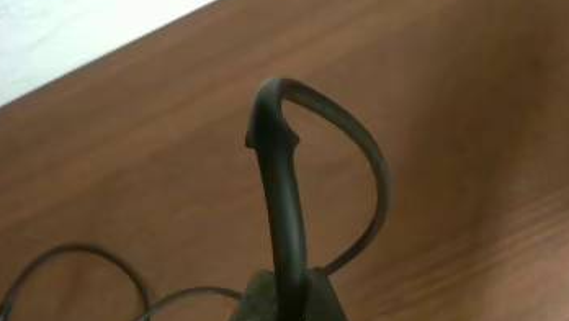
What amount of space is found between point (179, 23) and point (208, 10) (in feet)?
0.132

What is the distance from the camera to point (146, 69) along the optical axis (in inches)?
25.25

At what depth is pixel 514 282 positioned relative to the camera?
0.500m

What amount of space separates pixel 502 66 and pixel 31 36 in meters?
0.517

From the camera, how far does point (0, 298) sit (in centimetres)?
58.6

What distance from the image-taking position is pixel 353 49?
1.977ft

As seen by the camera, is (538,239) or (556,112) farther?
(556,112)

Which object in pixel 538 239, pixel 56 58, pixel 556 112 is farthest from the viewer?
pixel 56 58

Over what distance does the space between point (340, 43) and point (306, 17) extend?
2.22 inches

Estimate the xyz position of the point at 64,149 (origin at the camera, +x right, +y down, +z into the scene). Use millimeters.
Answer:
(-256, -13, 628)

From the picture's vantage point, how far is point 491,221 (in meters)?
0.520

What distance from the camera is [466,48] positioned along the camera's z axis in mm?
579

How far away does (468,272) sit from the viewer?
1.673 ft

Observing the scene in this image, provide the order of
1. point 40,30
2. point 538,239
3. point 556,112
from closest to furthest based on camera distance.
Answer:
point 538,239 → point 556,112 → point 40,30

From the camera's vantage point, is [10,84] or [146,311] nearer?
[146,311]

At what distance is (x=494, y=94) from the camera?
0.557 m

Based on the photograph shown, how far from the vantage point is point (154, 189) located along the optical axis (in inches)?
23.35

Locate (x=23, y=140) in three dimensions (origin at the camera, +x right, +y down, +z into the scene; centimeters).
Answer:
(-31.1, -2.5, 64.1)

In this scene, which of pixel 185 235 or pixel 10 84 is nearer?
pixel 185 235

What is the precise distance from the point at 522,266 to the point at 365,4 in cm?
33.3

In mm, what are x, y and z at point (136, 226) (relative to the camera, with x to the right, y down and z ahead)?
(-158, 70, 583)

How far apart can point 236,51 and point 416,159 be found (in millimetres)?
246

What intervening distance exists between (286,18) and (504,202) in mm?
320
